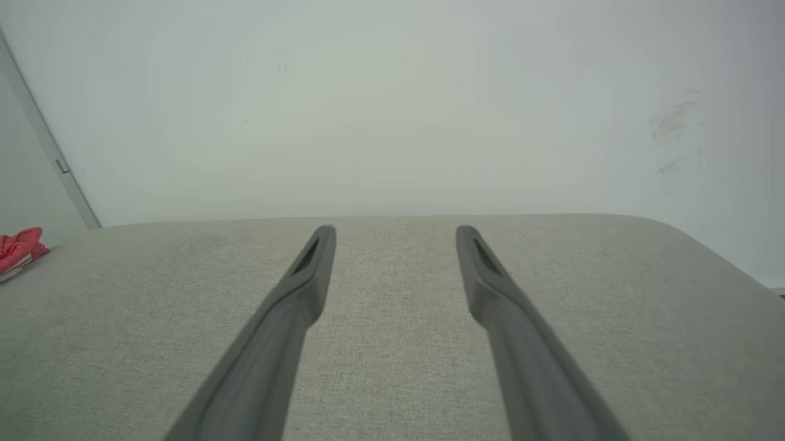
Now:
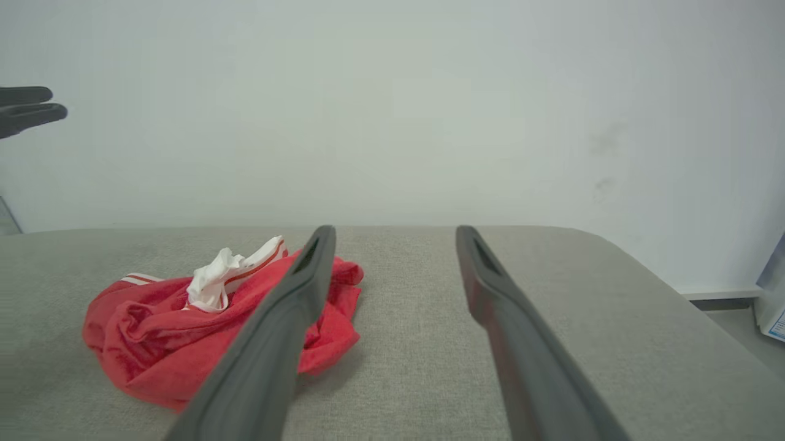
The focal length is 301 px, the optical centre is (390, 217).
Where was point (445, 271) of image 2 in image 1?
hidden
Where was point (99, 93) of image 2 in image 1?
[167, 98]
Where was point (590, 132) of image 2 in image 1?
[652, 113]
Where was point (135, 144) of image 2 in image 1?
[199, 144]
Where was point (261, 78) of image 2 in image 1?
[313, 75]
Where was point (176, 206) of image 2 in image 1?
[236, 201]
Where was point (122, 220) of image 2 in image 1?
[188, 215]
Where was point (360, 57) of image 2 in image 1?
[407, 49]
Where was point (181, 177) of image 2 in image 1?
[240, 173]
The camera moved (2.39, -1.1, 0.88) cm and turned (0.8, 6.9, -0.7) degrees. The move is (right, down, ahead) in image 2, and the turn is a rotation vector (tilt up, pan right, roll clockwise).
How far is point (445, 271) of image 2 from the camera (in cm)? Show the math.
Same point in image 1: hidden, so can't triangulate
Depth by eye ≈ 36.2 cm
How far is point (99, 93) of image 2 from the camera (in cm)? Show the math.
Same point in image 1: (167, 98)
Lens distortion: too large to triangulate
Depth by eye ≈ 57.3 cm
